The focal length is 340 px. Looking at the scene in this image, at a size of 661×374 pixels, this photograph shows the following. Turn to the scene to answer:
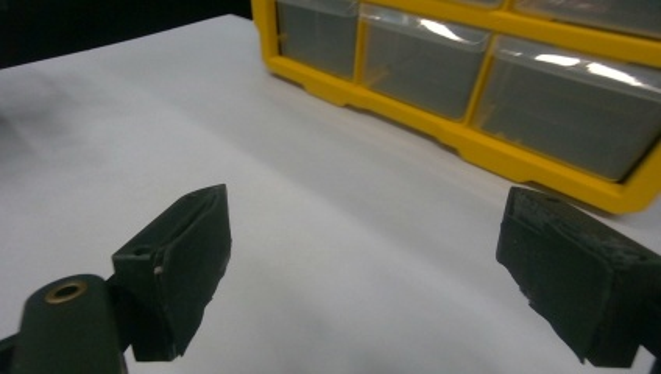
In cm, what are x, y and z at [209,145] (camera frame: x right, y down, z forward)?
(-11.0, -3.9, 31.2)

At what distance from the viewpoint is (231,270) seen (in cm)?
21.4

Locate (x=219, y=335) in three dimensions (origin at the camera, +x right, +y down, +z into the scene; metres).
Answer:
(-0.060, 0.081, 0.184)

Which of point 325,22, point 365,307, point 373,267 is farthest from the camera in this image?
point 325,22

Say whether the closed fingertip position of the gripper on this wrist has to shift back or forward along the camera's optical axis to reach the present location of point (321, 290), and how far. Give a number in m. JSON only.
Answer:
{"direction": "forward", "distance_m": 0.093}

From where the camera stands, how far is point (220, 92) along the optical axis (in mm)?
390

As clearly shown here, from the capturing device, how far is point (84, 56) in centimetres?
45.6

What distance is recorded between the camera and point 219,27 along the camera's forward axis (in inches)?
21.80

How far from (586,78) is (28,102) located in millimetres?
513

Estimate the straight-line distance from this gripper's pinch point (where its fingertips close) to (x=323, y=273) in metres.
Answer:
0.113

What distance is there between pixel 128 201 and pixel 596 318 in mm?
280

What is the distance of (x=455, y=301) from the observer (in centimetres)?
20.2

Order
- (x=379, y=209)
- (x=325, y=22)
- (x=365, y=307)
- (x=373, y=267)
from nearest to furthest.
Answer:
1. (x=365, y=307)
2. (x=373, y=267)
3. (x=379, y=209)
4. (x=325, y=22)

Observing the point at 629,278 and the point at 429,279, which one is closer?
the point at 629,278

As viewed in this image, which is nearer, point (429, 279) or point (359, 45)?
point (429, 279)

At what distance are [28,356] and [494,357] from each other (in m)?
0.196

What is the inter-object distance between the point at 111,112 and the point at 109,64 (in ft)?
0.442

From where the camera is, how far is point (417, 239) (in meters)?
0.236

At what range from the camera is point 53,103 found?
36.1 cm

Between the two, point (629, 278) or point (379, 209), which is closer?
point (629, 278)

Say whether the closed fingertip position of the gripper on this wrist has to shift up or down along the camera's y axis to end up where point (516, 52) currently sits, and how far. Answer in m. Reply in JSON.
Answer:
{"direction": "up", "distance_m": 0.104}

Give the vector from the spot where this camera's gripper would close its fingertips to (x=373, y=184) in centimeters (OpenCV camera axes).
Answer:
(2.7, -1.1, 16.5)

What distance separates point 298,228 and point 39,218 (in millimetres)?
186

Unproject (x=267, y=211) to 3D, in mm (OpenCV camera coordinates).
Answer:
(-46, 17, 253)

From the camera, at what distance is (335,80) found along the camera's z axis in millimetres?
365

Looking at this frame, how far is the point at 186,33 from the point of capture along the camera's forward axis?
1.738 feet

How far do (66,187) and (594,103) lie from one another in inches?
15.60
